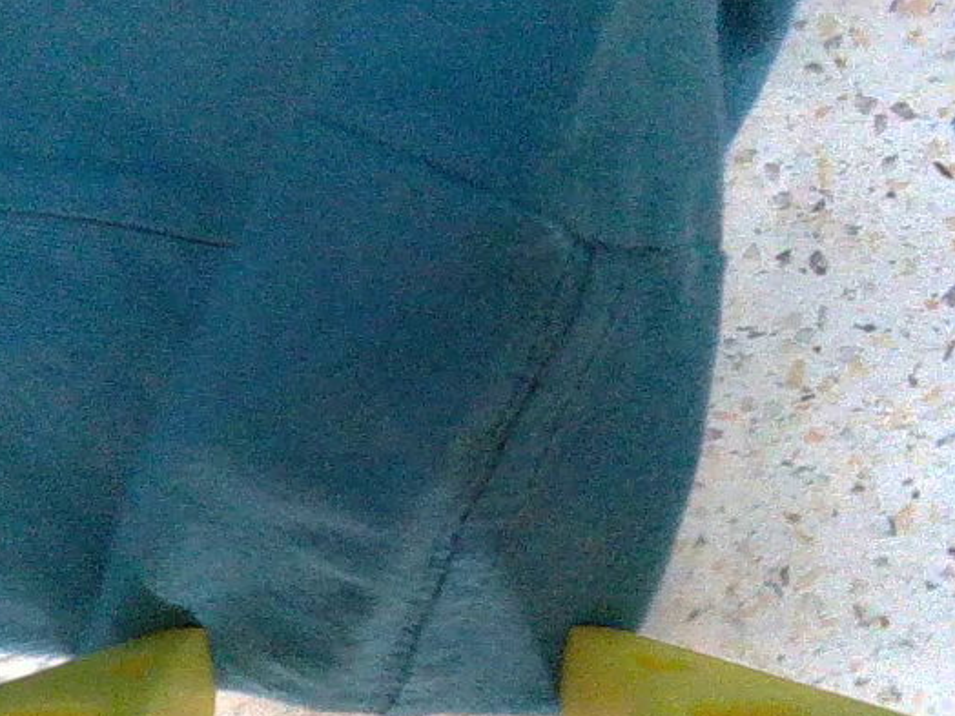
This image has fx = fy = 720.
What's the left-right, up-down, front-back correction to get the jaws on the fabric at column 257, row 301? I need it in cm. left by 1.7, up by 4.2, forward by 2.3
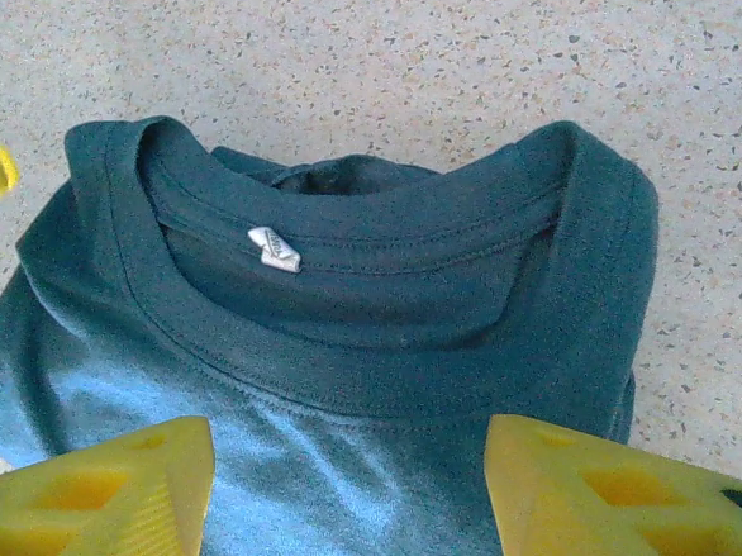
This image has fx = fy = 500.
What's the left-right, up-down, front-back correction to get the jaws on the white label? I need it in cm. left by 2.2, up by 0.3, forward by 7.4
